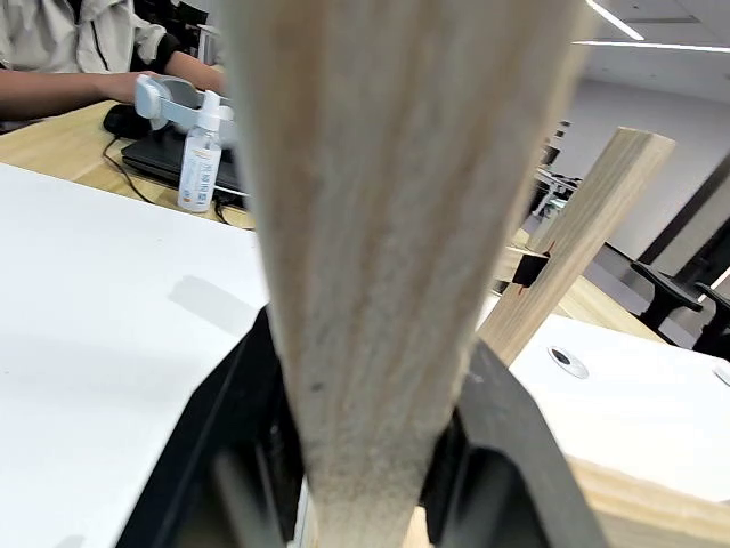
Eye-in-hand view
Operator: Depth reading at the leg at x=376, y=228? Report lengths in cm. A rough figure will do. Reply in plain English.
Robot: Seen from the camera, the leg at x=376, y=228 lies at a depth of 4 cm.
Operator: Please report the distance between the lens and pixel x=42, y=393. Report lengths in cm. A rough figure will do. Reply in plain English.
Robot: Pixel x=42, y=393 lies at roughly 19 cm from the camera.
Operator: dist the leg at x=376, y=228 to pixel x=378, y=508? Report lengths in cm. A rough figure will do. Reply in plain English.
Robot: From the leg at x=376, y=228 to pixel x=378, y=508 it is 6 cm.
